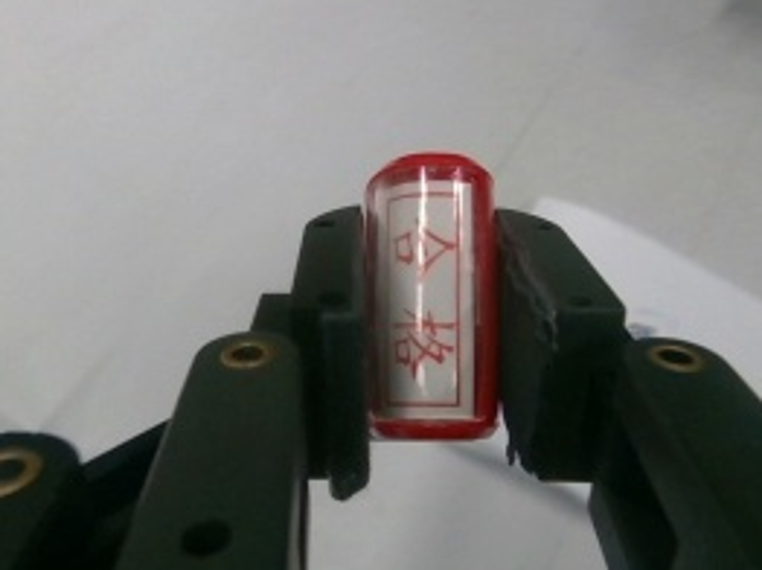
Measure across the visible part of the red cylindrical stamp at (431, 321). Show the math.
Actual span: about 4.6 cm
Edge pixels: (427, 155), (435, 437)
Apparent span = sqrt((435 - 427)^2 + (437 - 155)^2) = 282 px
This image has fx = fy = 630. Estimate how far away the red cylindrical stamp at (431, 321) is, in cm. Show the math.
Distance from the camera = focal length * actual span / apparent span = 630 * 4.6 / 282 = 10.3 cm
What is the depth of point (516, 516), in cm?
22.0
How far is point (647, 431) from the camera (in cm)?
7.1
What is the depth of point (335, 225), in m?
0.109
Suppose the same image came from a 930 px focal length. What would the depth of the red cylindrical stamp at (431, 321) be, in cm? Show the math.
Distance from the camera = focal length * actual span / apparent span = 930 * 4.6 / 282 = 15.2 cm
